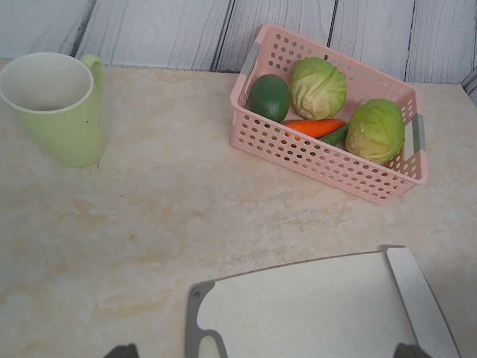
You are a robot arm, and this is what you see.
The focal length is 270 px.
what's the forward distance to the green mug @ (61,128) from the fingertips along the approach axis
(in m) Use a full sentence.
Only counting the approach direction, the green mug @ (61,128) is forward of the fingertip plane by 0.213 meters.
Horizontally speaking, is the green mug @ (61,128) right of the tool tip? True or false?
False.
